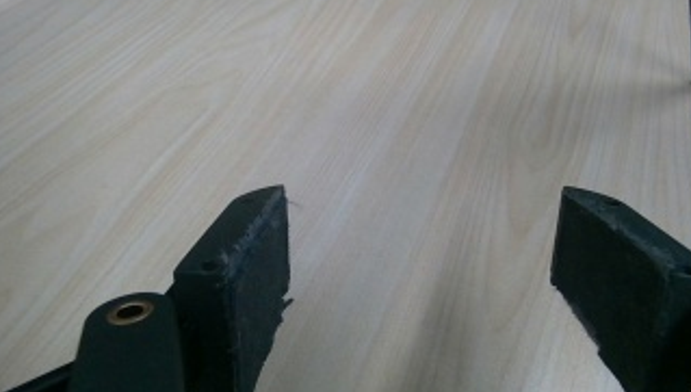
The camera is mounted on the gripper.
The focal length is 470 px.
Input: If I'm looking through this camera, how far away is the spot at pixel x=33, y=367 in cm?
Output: 16.4cm
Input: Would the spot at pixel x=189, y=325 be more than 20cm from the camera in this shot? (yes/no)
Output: No
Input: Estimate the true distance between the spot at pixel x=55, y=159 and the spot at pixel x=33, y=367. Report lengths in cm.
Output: 10.1cm
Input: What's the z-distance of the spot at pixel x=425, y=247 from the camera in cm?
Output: 18.4cm
